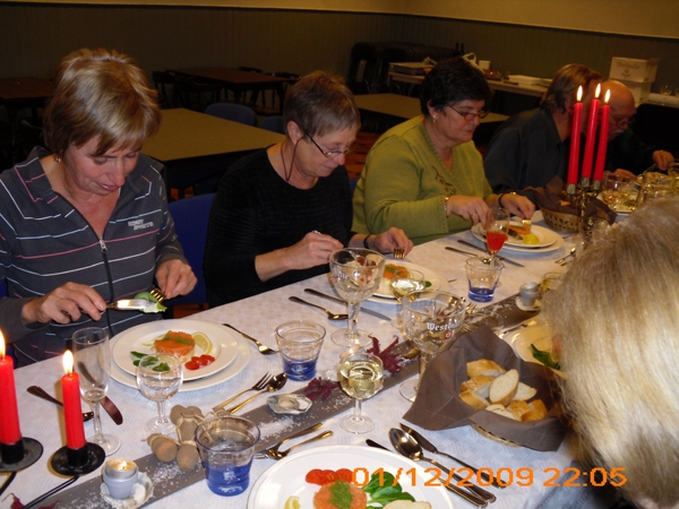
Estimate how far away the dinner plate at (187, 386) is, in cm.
124.2
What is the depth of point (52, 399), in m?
1.144
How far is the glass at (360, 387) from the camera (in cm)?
109.1
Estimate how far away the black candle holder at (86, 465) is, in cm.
97.9
